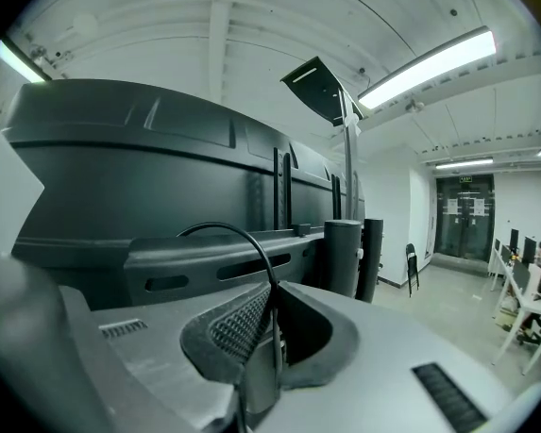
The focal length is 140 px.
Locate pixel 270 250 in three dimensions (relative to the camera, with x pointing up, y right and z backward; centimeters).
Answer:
(-3.4, 0.0, -14.1)

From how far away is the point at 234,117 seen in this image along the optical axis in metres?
0.23

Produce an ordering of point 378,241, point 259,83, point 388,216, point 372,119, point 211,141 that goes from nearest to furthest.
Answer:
point 211,141, point 378,241, point 259,83, point 372,119, point 388,216

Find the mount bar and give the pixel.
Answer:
(210, 264)

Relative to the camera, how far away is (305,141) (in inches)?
92.43

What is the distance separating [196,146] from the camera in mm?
174

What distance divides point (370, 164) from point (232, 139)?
3.62m

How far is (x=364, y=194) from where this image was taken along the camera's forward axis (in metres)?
2.97

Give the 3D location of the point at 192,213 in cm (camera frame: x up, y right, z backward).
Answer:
(0.3, -10.4, -17.7)

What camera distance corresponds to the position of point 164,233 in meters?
0.15

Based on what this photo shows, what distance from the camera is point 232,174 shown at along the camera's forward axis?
213 mm

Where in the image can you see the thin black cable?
(228, 226)

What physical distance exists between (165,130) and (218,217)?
14.4cm

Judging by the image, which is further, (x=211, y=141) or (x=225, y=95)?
(x=225, y=95)

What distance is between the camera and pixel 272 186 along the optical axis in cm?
26.4

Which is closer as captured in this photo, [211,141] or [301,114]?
[211,141]

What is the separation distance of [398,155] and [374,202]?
1137 millimetres

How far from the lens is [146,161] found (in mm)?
137

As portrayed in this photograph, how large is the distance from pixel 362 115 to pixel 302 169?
0.27 meters
